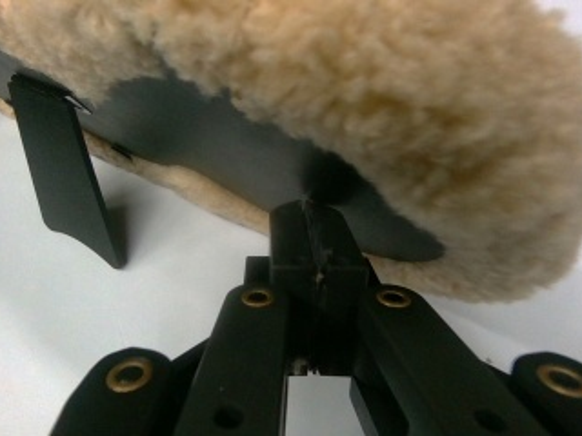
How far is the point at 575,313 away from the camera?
143 millimetres

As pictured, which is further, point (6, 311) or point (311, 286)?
point (6, 311)

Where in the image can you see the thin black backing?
[224, 128]

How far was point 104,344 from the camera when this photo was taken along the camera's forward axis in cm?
14.7

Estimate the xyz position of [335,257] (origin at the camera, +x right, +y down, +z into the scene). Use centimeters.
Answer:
(0.8, 0.7, 7.6)

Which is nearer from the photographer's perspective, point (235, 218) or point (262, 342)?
point (262, 342)

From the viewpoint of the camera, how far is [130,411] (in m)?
0.049

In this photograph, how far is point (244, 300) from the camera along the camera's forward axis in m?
0.071

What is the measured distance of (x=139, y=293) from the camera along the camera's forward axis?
157 millimetres

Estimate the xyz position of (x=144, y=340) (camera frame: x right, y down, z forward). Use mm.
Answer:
(-56, 47, 147)

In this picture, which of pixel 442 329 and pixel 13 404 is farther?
pixel 13 404

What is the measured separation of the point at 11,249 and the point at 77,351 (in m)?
0.065

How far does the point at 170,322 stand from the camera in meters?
0.150

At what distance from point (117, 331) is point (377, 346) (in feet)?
0.391

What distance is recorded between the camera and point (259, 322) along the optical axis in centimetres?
6.5

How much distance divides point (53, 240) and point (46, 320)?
3.9 cm

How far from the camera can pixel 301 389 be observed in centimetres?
13.5

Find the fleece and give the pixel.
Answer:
(333,73)

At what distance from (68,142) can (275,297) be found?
8.4 centimetres
